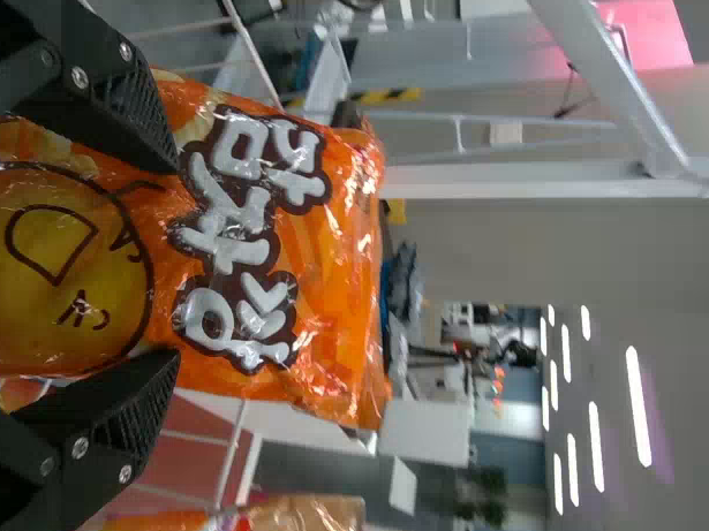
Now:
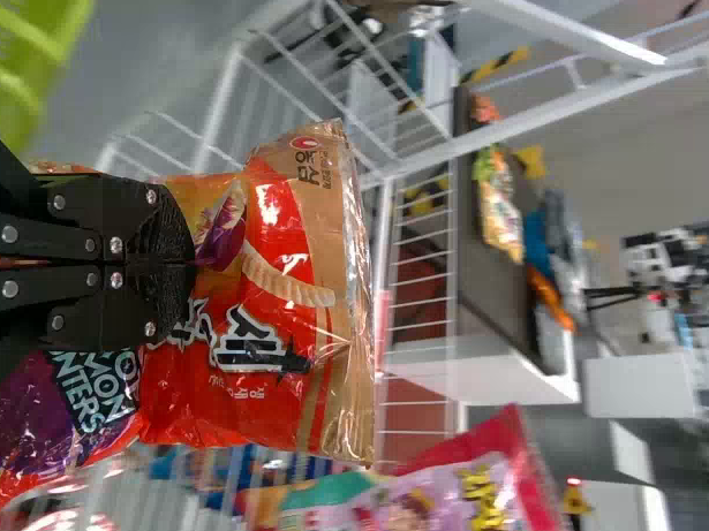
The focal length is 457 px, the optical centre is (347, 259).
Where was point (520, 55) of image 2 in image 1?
[412, 96]
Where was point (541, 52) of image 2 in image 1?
[431, 100]
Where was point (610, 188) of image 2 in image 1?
[458, 254]
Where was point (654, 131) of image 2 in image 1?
[511, 214]
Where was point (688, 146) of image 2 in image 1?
[533, 238]
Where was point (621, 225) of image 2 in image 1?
[457, 291]
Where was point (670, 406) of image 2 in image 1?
[446, 452]
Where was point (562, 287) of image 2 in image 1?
[392, 350]
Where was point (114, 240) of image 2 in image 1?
moved
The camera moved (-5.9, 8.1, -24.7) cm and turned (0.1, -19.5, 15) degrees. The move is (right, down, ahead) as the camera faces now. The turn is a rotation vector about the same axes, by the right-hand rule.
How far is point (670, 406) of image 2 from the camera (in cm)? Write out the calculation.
Match in image 1: (446, 452)
Lens distortion: small
Without the rotation = (446, 452) rotated by (-0.1, 19.5, -15) degrees = (687, 426)
Disparity in y = 426 - 406 = 20 px
Pixels from centre = 426 - 259 = 167 px
Depth = (focal length * move down - pixels from centre * move ahead) / disparity = (457 * 8.1 - 167 * (-24.7)) / 20 = (3701.7 - (-4124.9)) / 20 = 7826.6 / 20 = 391.3 cm
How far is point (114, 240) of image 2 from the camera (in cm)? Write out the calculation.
Match in image 1: it moved, so can't triangulate
Depth by eye ~ 13.2 cm
